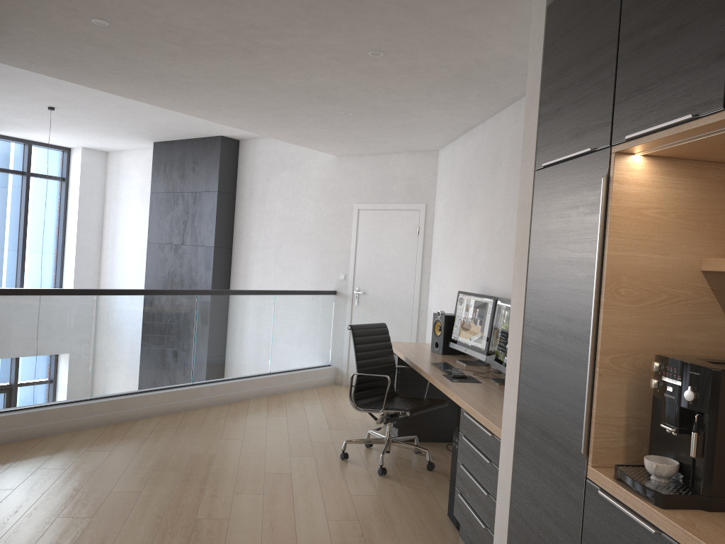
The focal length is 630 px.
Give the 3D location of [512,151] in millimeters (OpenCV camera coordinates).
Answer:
(1088, -877, 4564)

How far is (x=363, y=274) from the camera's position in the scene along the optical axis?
23.7ft

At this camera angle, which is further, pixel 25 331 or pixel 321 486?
pixel 25 331

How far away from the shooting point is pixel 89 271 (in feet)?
34.1

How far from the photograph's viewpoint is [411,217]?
685 cm

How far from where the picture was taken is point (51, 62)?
438 cm

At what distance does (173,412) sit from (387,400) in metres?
2.08

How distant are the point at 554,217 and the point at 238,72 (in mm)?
2711

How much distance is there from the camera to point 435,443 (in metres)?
5.21

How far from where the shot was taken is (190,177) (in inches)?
341

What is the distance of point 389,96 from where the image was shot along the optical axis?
4.66 meters

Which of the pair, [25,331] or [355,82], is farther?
[25,331]

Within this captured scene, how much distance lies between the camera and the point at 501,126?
482cm

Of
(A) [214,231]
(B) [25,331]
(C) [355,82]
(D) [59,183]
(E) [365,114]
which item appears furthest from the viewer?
(D) [59,183]

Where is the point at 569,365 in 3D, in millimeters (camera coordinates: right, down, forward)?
(737, 331, 2235)

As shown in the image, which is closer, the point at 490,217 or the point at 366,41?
the point at 366,41

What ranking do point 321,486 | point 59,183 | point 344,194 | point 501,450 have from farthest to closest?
1. point 59,183
2. point 344,194
3. point 321,486
4. point 501,450

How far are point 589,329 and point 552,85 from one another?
1.04m

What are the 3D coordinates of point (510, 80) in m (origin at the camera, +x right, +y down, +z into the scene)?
(0.95, -1.24, 4.06)

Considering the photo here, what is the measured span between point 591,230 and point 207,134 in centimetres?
701

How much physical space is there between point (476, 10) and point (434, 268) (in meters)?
3.75

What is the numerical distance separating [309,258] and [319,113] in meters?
2.68

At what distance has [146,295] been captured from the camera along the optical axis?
540 centimetres
